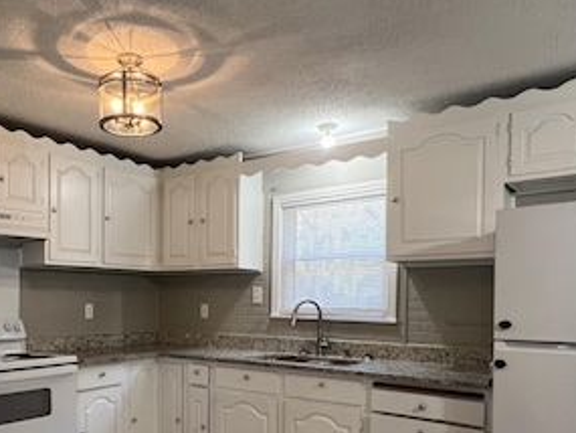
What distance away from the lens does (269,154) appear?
13.2ft

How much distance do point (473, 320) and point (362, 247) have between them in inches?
32.7

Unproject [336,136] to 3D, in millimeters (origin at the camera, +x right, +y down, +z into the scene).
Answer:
(270, -468, 3716)

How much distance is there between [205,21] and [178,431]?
2.59 meters

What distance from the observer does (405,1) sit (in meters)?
2.20

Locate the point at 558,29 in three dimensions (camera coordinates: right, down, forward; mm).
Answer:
(1009, -684, 2484)

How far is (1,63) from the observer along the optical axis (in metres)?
2.46

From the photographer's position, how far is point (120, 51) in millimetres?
2382

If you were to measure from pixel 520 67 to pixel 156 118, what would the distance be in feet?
5.42

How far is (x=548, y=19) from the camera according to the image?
2.40 meters

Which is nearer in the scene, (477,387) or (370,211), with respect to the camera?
(477,387)

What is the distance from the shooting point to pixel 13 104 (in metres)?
2.96

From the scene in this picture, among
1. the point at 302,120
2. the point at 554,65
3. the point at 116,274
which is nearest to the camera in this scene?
the point at 554,65

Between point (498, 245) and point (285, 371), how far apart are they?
134 cm

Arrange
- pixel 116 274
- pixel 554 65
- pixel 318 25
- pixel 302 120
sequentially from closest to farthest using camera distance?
pixel 318 25, pixel 554 65, pixel 302 120, pixel 116 274

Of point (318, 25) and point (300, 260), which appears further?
point (300, 260)

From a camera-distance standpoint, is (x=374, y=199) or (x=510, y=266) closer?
(x=510, y=266)

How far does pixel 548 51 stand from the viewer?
8.78ft

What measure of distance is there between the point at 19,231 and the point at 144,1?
66.9 inches

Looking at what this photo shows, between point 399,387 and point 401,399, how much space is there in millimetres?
61

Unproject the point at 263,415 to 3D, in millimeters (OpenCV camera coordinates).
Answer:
(-153, 1209, 3216)

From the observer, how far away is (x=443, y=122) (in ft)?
10.1

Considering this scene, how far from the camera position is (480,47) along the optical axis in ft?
8.55
